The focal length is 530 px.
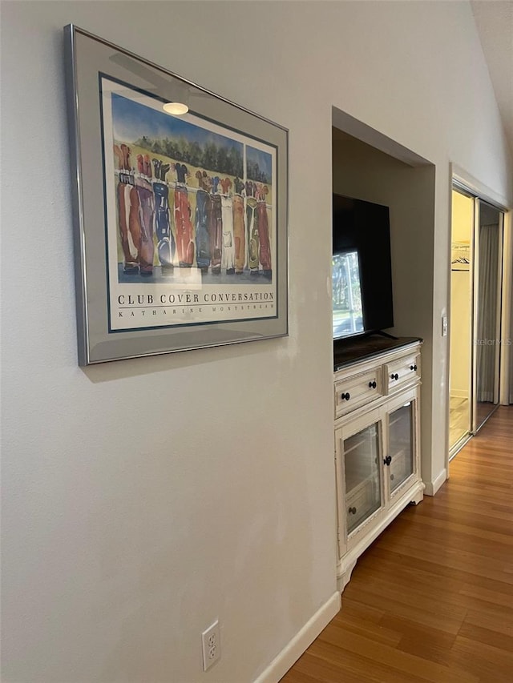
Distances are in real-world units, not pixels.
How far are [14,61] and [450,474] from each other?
142 inches

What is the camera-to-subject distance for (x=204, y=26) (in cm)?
141

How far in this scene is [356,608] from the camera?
2.23 m

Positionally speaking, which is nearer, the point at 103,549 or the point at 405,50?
the point at 103,549

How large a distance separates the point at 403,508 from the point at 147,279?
7.95 ft

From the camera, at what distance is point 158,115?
126cm

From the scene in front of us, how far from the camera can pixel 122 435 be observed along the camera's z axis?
1237 millimetres

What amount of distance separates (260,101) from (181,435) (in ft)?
3.41

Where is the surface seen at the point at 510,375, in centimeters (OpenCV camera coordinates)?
(271, 36, 567)

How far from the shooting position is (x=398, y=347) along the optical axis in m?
2.84

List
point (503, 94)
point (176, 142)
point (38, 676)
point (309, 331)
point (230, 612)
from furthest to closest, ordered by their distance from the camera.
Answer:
point (503, 94)
point (309, 331)
point (230, 612)
point (176, 142)
point (38, 676)

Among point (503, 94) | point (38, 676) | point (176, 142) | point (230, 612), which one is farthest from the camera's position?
point (503, 94)

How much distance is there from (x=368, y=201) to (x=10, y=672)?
3.05 m

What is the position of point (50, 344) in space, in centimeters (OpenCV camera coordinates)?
(-42, 1, 107)

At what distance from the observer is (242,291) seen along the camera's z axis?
1.56 metres

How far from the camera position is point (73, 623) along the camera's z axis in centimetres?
114

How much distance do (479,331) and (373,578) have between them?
293cm

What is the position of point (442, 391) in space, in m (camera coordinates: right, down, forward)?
(1.23, 0.33, 3.50)

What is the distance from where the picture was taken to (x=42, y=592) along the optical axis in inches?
42.4

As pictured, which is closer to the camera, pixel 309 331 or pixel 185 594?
pixel 185 594

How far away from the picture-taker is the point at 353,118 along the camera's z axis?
2178 millimetres

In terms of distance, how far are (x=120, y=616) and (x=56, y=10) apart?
133 cm
